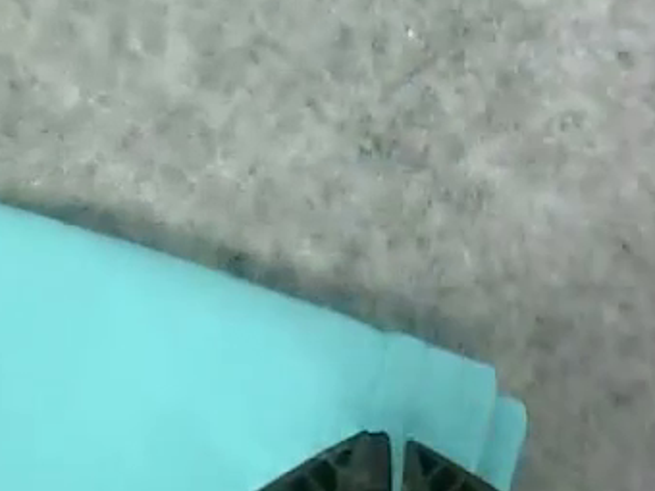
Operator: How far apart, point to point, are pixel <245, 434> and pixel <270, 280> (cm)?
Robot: approx. 2.5 cm
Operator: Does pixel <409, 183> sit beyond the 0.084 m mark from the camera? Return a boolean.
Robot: true
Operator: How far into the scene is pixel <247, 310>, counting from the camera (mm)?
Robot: approx. 140 mm
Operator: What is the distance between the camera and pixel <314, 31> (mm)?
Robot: approx. 147 mm
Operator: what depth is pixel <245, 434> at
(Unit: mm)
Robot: approx. 139 mm
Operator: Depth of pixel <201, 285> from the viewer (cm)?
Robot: approx. 14.0 cm
